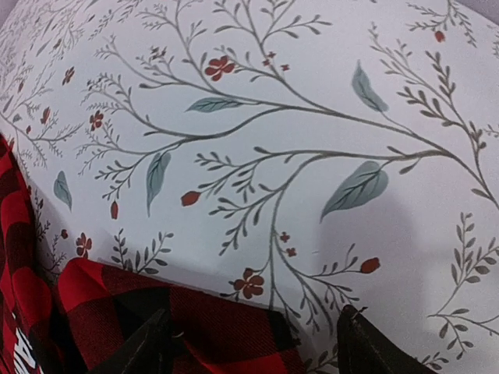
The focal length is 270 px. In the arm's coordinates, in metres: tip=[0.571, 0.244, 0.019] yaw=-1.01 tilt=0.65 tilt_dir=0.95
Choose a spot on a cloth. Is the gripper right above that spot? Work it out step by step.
Cloth: pixel (68, 327)
Going straight down, the gripper lands at: (254, 321)
Error right in the image ~ -0.104 m
Error up in the image ~ -0.021 m
Image right, in the arm's axes = (cos(yaw), sin(yaw)) = (cos(-1.01), sin(-1.01)) = (0.532, -0.847)
Image up, in the arm's axes = (-sin(yaw), cos(yaw)) = (0.847, 0.532)
Move = error right * image right + error up * image up = -0.104 * (0.532, -0.847) + (-0.021) * (0.847, 0.532) = (-0.073, 0.077) m
Target = tip + move = (0.571, 0.244) + (-0.073, 0.077) = (0.498, 0.321) m
Distance to move = sqrt((-0.073)**2 + 0.077**2) = 0.106 m
Lined up (within 0.02 m)? 0.106 >= 0.02, so no
